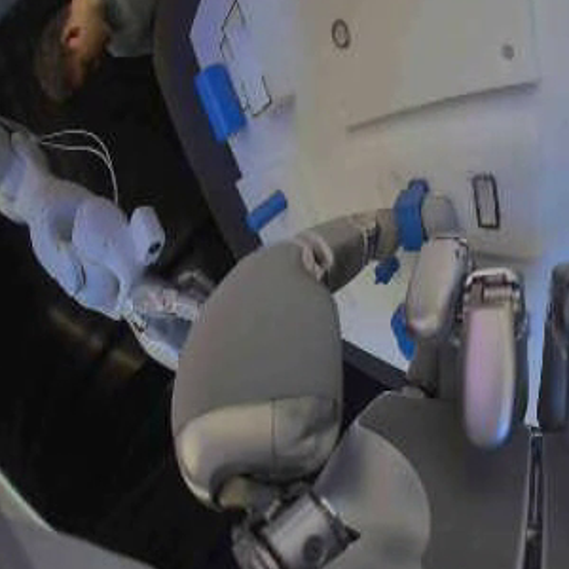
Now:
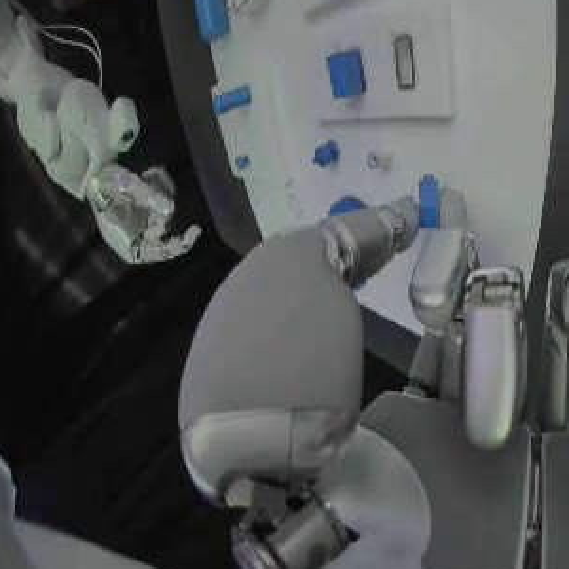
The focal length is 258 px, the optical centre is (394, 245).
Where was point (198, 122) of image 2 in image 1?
[224, 204]
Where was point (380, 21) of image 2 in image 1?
[451, 152]
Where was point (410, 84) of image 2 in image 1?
[493, 224]
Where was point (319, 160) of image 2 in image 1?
[382, 280]
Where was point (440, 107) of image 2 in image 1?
[527, 249]
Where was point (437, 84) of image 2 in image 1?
[525, 227]
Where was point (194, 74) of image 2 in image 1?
[213, 161]
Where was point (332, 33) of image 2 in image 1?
[386, 154]
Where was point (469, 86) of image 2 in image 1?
[560, 227]
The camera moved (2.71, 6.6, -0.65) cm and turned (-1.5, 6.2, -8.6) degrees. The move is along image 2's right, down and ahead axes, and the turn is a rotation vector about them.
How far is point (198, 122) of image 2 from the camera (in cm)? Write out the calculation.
Match in image 1: (224, 204)
Lens distortion: too large to triangulate
Depth by eye ≈ 38.0 cm
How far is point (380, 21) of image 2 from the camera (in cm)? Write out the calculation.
Match in image 1: (451, 152)
Lens distortion: too large to triangulate
Depth by eye ≈ 12.4 cm
